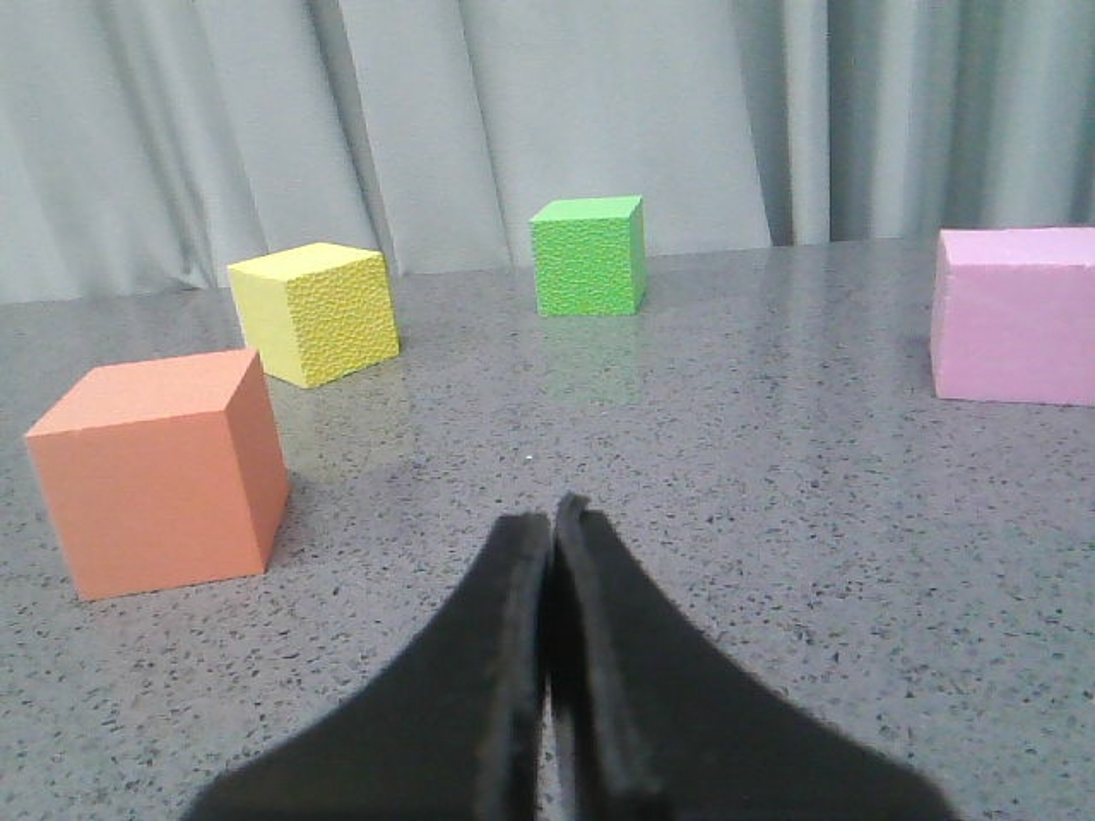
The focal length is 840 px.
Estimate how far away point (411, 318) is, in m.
0.544
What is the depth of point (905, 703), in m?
0.207
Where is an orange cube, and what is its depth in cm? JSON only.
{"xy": [158, 457], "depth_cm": 26.6}
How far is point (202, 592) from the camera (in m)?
0.280
